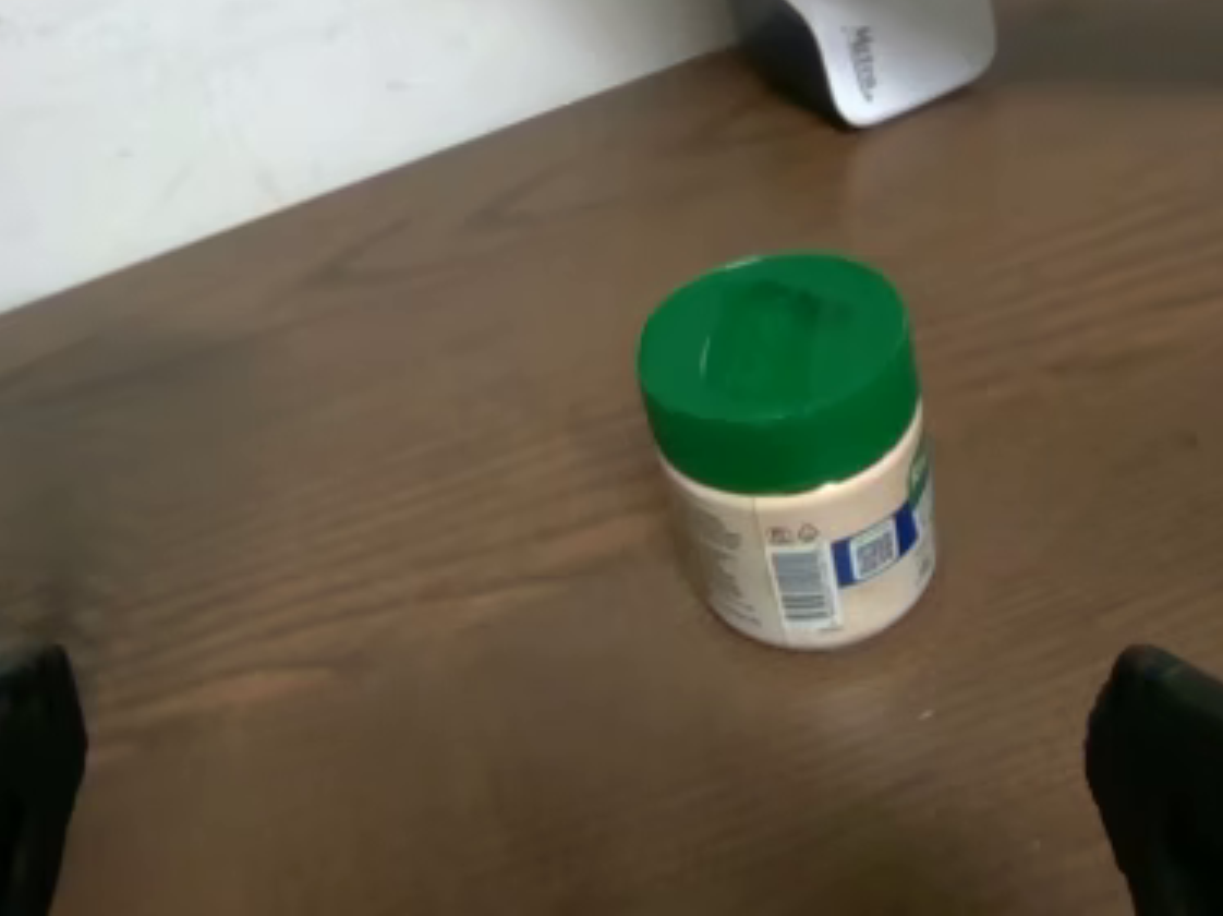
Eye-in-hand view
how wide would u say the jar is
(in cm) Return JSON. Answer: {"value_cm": 6.2}
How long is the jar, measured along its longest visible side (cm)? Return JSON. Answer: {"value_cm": 10.0}
